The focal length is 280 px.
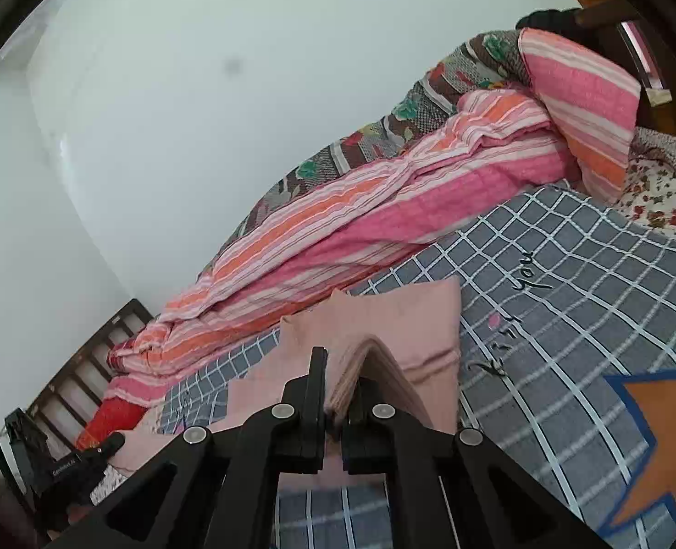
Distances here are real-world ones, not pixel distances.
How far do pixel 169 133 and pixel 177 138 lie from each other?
0.159ft

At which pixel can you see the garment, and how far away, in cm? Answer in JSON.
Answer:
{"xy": [401, 320], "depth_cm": 37.8}

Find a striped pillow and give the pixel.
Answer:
[589, 100]

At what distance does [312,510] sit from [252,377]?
314 mm

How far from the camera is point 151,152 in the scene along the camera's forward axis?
0.881 metres

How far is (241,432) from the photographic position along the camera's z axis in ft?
0.216

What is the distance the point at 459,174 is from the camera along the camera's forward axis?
1.394 ft

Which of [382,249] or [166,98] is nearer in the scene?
[382,249]

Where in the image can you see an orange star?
(662,430)

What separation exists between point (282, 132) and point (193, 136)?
1.173 feet

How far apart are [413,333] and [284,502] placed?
25.1 cm

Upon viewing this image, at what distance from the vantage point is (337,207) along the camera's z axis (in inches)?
20.65

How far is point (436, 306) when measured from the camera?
350 mm

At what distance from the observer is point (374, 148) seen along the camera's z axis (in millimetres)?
588

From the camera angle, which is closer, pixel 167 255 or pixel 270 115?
pixel 270 115

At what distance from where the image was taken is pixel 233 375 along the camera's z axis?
545 mm

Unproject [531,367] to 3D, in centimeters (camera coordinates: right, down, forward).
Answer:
(16.7, 7.9, 19.3)

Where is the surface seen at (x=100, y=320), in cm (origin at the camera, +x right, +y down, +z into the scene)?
(-115.6, 21.0, 100.7)

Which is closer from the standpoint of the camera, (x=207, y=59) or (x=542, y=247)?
(x=542, y=247)

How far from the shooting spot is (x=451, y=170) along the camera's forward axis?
433 millimetres
